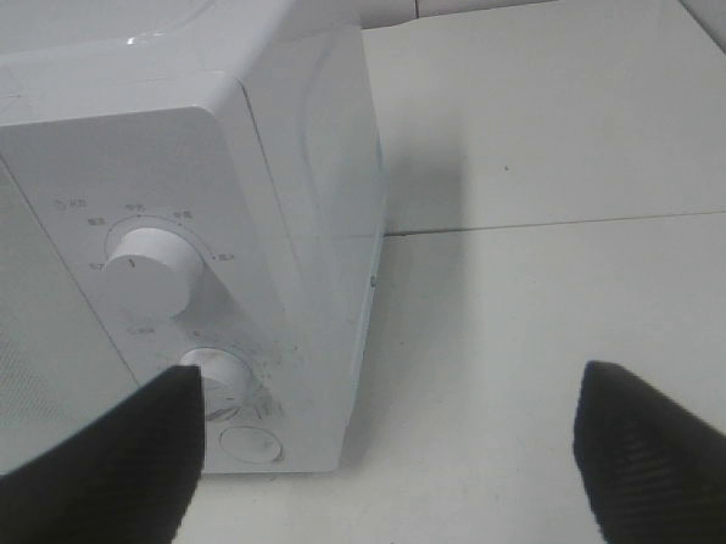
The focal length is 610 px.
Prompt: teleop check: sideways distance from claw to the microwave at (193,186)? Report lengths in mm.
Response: Left: 75 mm.

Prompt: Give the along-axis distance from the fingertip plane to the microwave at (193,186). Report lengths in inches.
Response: ~5.3 in.

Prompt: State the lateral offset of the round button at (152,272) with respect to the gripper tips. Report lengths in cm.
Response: Left: 9.4 cm.

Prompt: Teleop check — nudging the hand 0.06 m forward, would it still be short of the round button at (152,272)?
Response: Yes.

